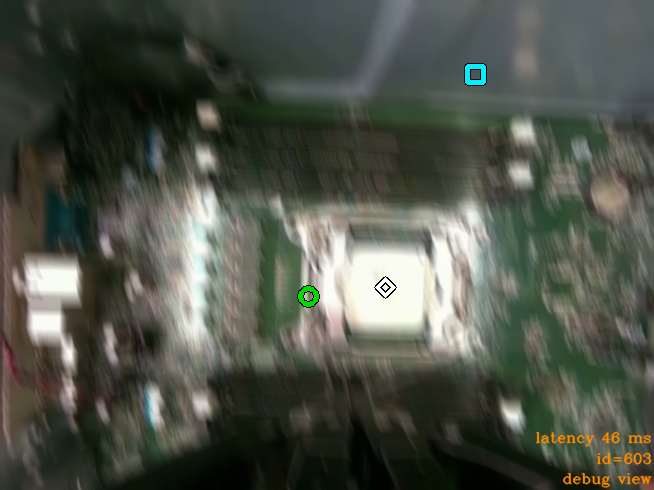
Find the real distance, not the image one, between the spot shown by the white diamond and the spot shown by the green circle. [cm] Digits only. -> 3.9
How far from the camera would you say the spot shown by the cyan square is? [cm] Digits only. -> 16.9
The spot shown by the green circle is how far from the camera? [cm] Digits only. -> 20.4
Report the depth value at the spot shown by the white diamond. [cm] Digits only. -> 20.2
